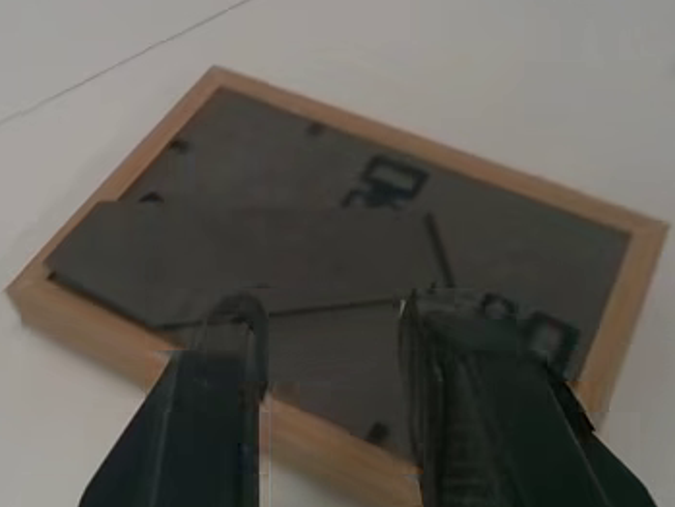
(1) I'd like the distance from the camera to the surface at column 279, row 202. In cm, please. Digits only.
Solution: 23.4
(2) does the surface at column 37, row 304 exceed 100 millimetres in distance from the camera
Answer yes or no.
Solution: Yes
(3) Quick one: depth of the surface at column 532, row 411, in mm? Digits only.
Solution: 71
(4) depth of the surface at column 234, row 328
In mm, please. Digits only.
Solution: 86
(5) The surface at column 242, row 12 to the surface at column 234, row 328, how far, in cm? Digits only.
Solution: 27.1
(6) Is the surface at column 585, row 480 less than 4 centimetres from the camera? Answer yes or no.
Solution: No
